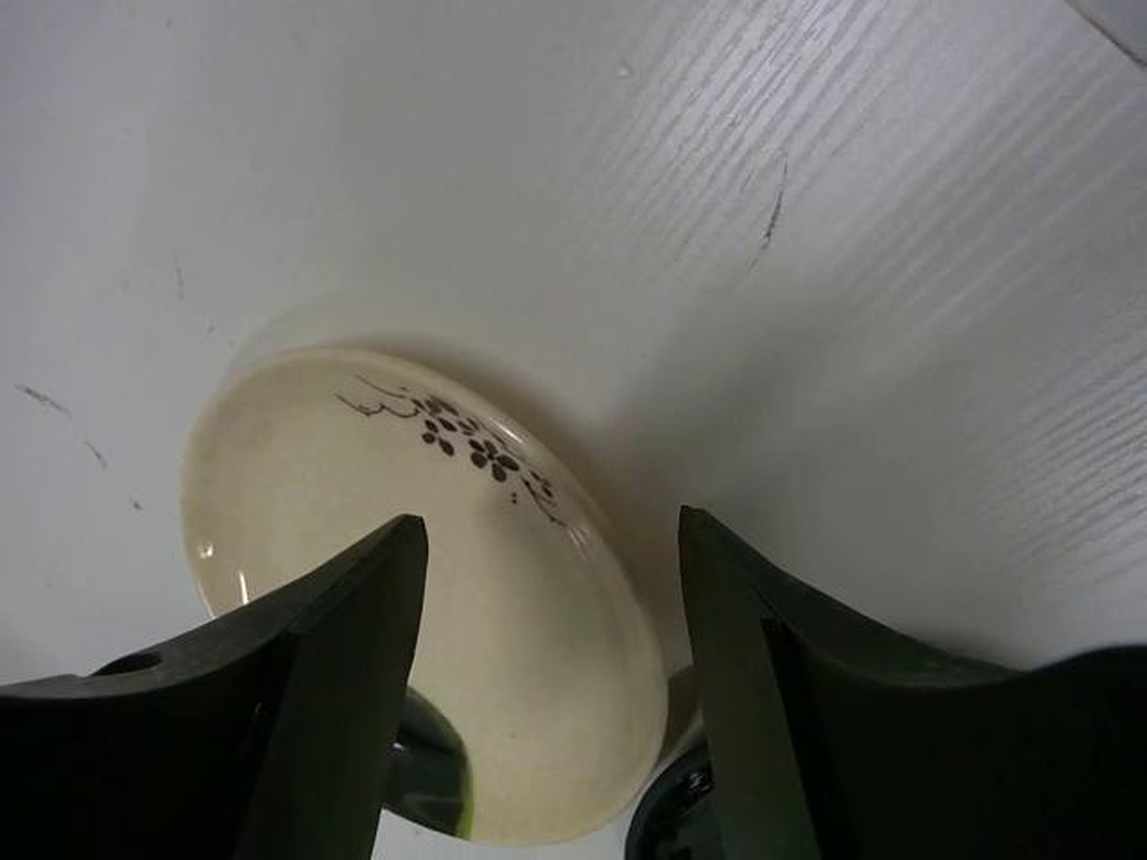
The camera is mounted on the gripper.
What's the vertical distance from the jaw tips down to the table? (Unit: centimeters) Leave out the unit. 2.0
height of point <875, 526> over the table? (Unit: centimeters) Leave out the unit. 0.0
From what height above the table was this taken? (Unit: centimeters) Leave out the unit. 13.7
